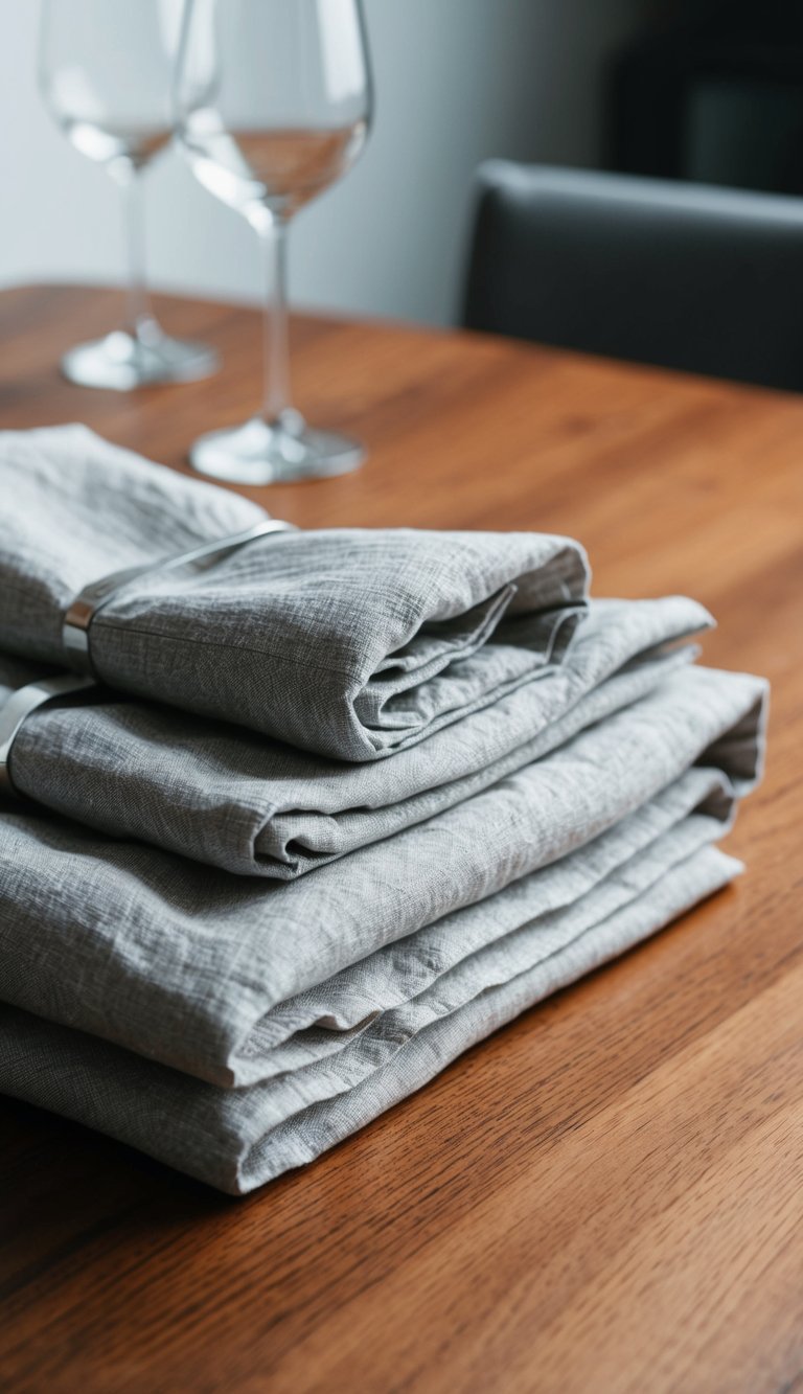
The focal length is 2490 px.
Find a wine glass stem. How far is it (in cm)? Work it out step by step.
Location: (275, 319)
Edge pixels: (275, 218), (276, 419)
Size in the image = sqrt((276 - 275)^2 + (419 - 218)^2) = 201 px
Physical size ≈ 8.4 cm
Distance = focal length * physical size / size in the image = 2490 * 8.4 / 201 = 104.1 cm
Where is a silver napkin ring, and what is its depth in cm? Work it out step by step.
Location: (129, 574)
Edge pixels: (62, 636), (279, 519)
Size in the image = sqrt((279 - 62)^2 + (636 - 519)^2) = 247 px
Physical size ≈ 7.1 cm
Distance = focal length * physical size / size in the image = 2490 * 7.1 / 247 = 71.6 cm
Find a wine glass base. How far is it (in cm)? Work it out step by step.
Location: (275, 452)
Edge pixels: (190, 453), (364, 451)
Size in the image = sqrt((364 - 190)^2 + (453 - 451)^2) = 174 px
Physical size ≈ 7.1 cm
Distance = focal length * physical size / size in the image = 2490 * 7.1 / 174 = 101.6 cm
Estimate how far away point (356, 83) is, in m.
0.946
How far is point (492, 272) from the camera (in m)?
1.345
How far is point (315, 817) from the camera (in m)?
0.647
